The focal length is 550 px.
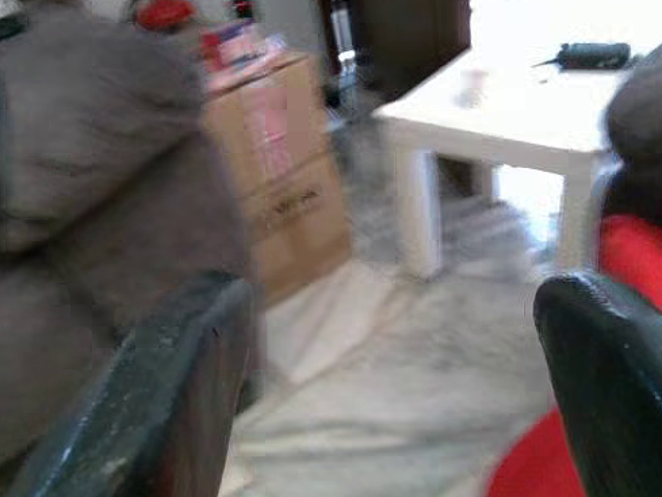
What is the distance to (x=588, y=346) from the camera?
7.8cm

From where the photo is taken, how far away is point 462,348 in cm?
83.6

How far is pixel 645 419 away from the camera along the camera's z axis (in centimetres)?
6.3

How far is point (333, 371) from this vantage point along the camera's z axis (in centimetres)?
85.3

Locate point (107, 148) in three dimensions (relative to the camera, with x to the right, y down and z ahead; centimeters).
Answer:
(-20.8, -9.4, 51.7)

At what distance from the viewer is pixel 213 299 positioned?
0.268 ft

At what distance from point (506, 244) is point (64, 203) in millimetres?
741

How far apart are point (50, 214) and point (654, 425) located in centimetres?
54.5

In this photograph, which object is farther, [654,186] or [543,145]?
[543,145]

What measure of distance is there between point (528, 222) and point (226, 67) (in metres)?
0.608

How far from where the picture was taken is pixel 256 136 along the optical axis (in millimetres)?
856

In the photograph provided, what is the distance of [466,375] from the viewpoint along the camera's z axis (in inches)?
31.57

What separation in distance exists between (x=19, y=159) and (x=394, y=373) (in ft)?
1.866

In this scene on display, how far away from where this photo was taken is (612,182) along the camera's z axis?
1.268 ft

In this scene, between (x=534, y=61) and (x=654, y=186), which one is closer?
(x=654, y=186)

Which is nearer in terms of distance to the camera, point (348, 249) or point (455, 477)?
point (455, 477)

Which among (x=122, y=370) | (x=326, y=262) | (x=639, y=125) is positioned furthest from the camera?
(x=326, y=262)

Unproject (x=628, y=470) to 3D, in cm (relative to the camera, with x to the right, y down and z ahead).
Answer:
(3.8, 2.9, 6.8)

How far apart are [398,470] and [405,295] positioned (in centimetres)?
31.4

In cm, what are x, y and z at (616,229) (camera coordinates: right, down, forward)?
(19.9, -1.4, 37.1)

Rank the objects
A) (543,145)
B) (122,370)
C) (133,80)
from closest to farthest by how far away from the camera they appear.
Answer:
1. (122,370)
2. (133,80)
3. (543,145)

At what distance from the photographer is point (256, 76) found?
0.833 metres

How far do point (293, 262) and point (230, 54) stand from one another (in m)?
0.351
